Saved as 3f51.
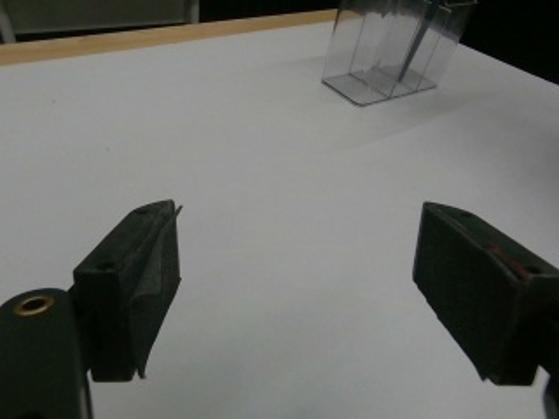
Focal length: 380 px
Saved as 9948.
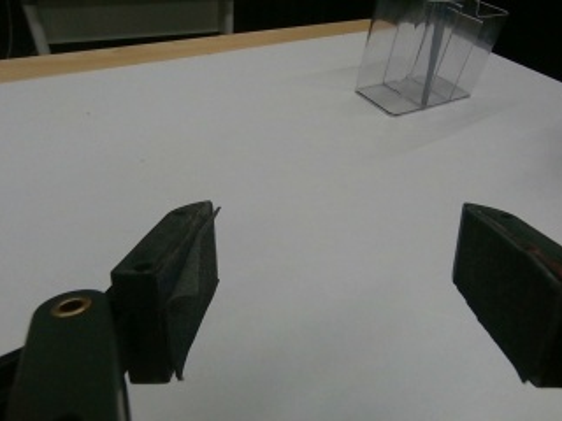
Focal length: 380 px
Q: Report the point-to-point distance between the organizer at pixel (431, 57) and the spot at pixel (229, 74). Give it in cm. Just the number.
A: 19.3
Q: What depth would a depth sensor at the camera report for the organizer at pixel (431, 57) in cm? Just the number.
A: 32.9
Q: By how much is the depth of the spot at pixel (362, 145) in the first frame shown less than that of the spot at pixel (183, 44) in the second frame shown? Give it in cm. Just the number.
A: 16.7
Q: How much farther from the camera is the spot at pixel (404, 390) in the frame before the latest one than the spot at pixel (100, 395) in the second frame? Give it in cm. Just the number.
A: 12.0
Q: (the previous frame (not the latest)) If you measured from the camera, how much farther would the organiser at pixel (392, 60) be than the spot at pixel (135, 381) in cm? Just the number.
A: 19.4
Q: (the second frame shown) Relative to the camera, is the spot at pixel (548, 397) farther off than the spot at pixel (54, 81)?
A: No
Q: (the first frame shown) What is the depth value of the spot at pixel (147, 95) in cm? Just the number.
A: 31.7
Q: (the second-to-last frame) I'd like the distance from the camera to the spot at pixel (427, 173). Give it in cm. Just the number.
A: 30.0
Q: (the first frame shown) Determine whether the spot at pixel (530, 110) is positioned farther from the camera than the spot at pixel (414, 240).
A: Yes
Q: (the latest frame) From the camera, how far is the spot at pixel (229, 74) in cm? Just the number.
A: 38.6
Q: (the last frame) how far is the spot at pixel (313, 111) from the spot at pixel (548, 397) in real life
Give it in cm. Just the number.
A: 26.9
